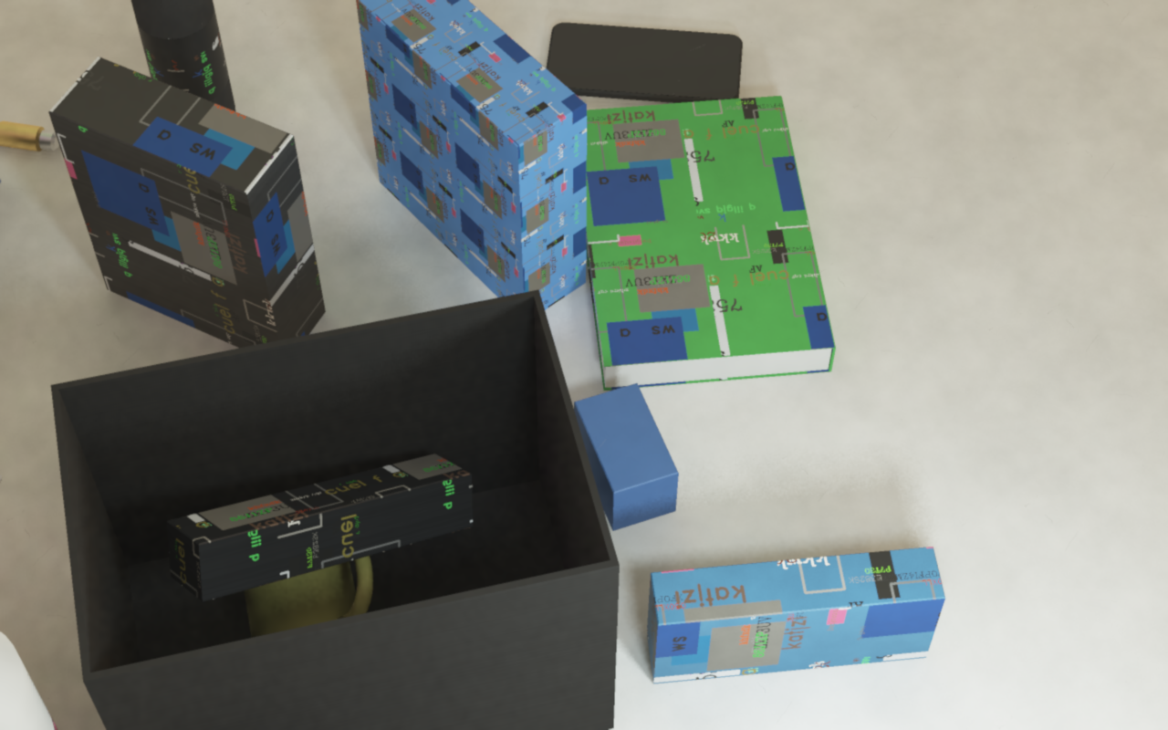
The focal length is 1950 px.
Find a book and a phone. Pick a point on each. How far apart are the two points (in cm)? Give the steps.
Book: at (701, 245), depth ≈ 146.5 cm
Phone: at (645, 63), depth ≈ 160.4 cm
Offset in the image plane ≈ 16.3 cm
Depth offset = 160.4 − 146.5 = 13.9 cm
Straight-line distance = √(offset in the image plane² + depth offset²) = √(16.3² + 13.9²) = 21.4 cm
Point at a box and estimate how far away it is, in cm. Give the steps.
Location: (793, 614)
Edges: (647, 628), (944, 601)
Apparent span = √((944 − 647)² + (628 − 601)²) = 298 px
Physical span ≈ 19.0 cm
Depth = focal length × physical span ÷ apparent span = 1950 × 19.0 ÷ 298 = 124.3 cm
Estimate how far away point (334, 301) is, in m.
1.474
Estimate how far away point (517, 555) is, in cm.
134.6
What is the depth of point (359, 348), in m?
1.202
